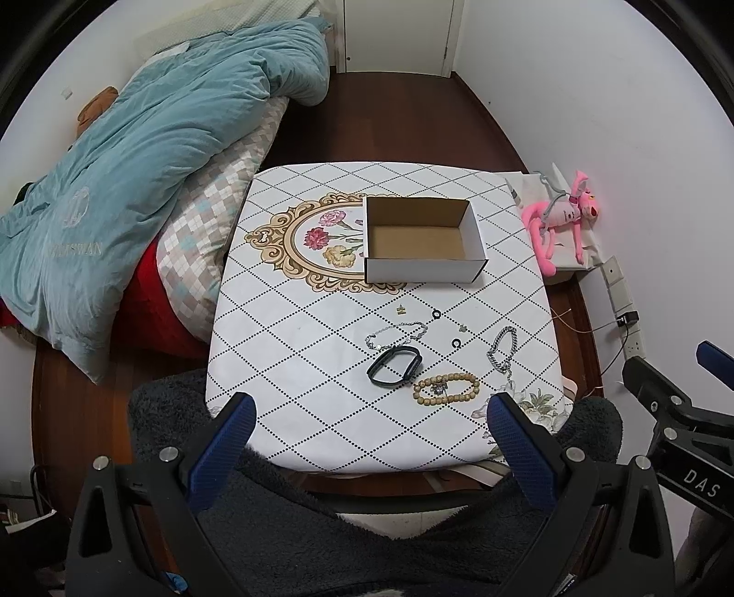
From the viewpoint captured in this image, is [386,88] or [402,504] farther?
[386,88]

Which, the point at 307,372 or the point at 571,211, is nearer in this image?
the point at 307,372

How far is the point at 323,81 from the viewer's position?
0.891m

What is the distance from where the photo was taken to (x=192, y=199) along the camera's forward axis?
0.461 m

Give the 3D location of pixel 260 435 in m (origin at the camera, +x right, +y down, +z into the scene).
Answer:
(-0.154, 0.172, 0.347)

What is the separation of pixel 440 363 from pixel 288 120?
5.354 ft

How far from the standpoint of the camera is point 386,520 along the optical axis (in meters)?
0.323

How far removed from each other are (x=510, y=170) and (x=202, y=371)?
5.082ft

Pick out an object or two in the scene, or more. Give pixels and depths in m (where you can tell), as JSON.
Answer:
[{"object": "patterned table", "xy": [321, 391], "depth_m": 0.374}, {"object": "chunky silver chain", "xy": [501, 349]}, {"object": "empty open cardboard box", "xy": [425, 239], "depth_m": 0.468}, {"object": "thin silver chain bracelet", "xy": [397, 335]}, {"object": "blue duvet", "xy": [138, 152]}, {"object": "wooden bead bracelet", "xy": [446, 389]}]

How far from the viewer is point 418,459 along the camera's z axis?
1.119 ft

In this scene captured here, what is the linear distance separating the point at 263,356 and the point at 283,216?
0.264 m

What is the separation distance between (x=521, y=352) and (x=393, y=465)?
260mm

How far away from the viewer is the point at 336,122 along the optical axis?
4.313 ft

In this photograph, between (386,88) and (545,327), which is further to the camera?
(386,88)

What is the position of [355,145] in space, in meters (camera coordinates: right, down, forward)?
(-0.070, -0.825, 1.225)

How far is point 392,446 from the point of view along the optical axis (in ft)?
1.139

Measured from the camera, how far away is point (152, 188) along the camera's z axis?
35.3 centimetres

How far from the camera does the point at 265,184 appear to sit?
1.711ft
